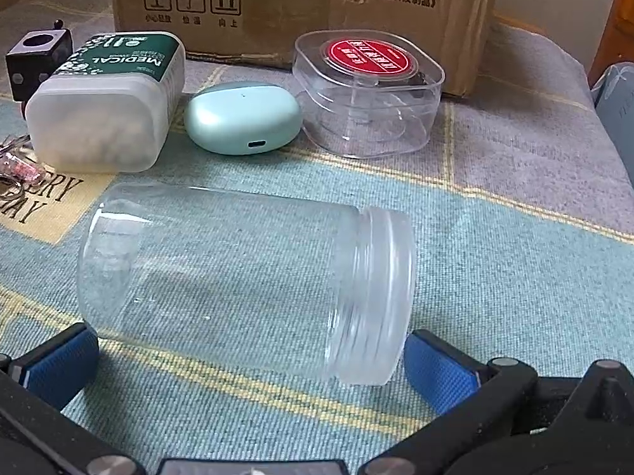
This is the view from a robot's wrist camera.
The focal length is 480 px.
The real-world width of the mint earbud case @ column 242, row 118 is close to 5.7 cm.
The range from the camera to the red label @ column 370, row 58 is 22.7 cm.
